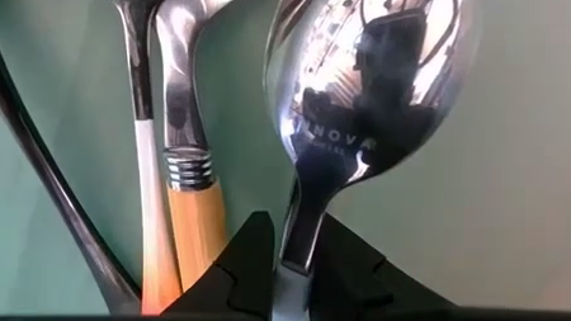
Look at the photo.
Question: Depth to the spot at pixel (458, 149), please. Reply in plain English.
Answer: It's about 4.6 inches away.

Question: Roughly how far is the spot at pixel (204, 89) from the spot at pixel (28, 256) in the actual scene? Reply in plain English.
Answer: ~3.0 inches

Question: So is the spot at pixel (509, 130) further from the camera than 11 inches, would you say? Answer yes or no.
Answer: No

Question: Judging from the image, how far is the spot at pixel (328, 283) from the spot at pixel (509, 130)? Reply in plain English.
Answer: roughly 3.0 inches

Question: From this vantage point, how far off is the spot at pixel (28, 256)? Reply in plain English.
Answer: Its depth is about 4.5 inches.

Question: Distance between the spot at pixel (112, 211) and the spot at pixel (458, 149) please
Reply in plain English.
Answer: Somewhere around 3.8 inches.

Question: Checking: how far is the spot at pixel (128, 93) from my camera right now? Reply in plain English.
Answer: About 3.7 inches from the camera.

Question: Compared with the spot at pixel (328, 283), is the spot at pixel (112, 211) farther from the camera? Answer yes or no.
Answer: Yes

